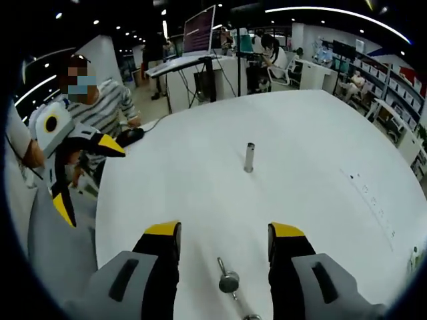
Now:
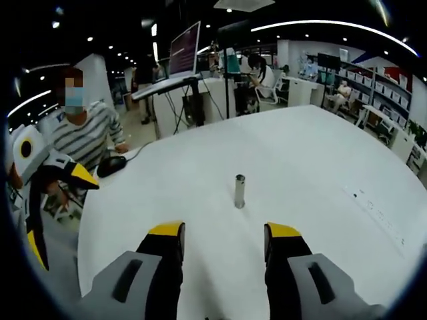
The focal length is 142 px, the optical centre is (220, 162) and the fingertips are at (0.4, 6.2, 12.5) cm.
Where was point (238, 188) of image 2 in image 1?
[248, 154]
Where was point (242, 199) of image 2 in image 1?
[251, 166]
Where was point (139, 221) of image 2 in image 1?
[154, 189]
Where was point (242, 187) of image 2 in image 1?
[252, 153]
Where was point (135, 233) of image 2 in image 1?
[150, 201]
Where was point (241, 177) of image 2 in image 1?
[251, 145]
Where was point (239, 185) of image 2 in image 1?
[249, 151]
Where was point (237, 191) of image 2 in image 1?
[247, 157]
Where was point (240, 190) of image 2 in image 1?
[250, 156]
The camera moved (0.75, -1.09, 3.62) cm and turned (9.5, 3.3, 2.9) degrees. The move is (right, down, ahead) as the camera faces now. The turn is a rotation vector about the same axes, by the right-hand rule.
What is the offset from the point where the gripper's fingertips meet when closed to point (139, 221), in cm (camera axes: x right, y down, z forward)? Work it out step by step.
In image 1: (154, 189)
Lens distortion: too large to triangulate
Estimated depth ≈ 20.4 cm
Right of the camera ≈ -14.3 cm
Down from the camera ≈ 10.5 cm
From the fingertips = (right, down, depth) - fingertips = (-14.3, 10.5, 20.4) - (0.4, 6.2, 12.5) = (-14.7, 4.3, 7.9) cm
Between the fingers? no
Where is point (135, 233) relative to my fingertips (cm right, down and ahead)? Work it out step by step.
In image 1: (150, 201)
Lens distortion: too large to triangulate
Estimated depth ≈ 18.4 cm
Right of the camera ≈ -14.5 cm
Down from the camera ≈ 12.1 cm
From the fingertips = (right, down, depth) - fingertips = (-14.5, 12.1, 18.4) - (0.4, 6.2, 12.5) = (-14.9, 5.9, 5.9) cm
Between the fingers? no
